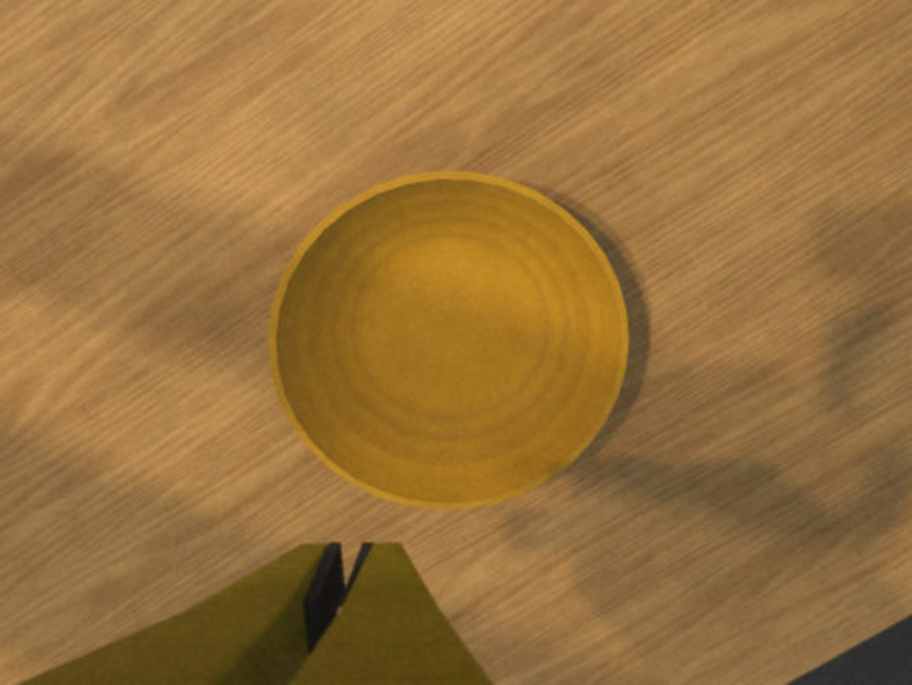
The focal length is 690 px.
Prompt: Is the target, the point at <561, 60>, left or right of where the fingers are?
Response: I'd say right.

Prompt: What's the spacing between the jaw tips and the bowl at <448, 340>? A rough figure will do.
Response: Around 17 centimeters to the bowl.

Prompt: Looking at this photo, what's the depth of the point at <561, 60>? A rough figure will do.
Response: Depth: 27 centimeters.

Prompt: From the wrist camera's point of view, how high or low is the point at <561, 60> relative to the gripper's aim? A rough figure will do.
Response: Looks like 11 centimeters up.

